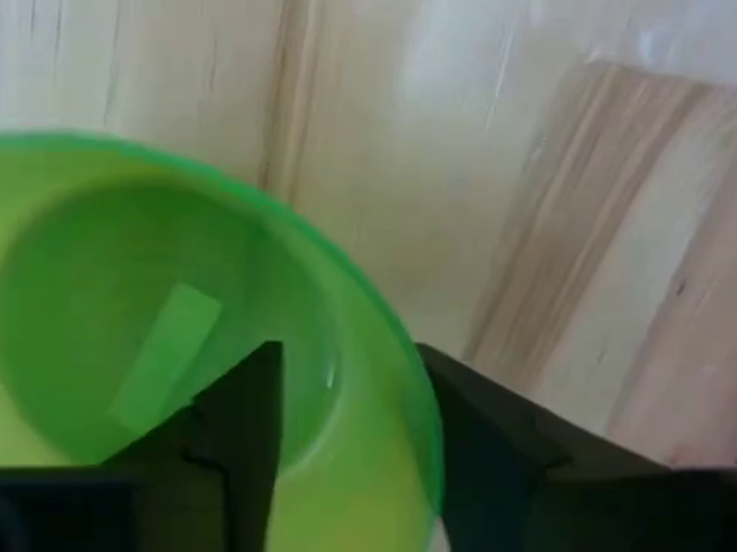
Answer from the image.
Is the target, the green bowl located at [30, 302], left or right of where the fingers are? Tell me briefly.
I'd say left.

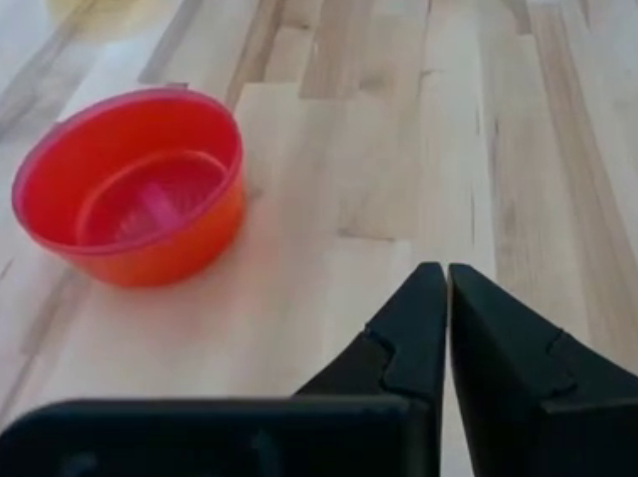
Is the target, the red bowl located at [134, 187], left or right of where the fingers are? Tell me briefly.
I'd say left.

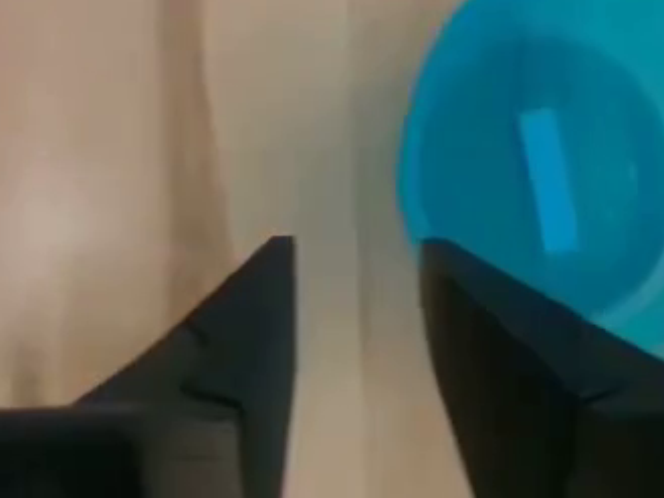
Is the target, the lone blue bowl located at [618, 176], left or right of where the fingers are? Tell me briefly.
I'd say right.

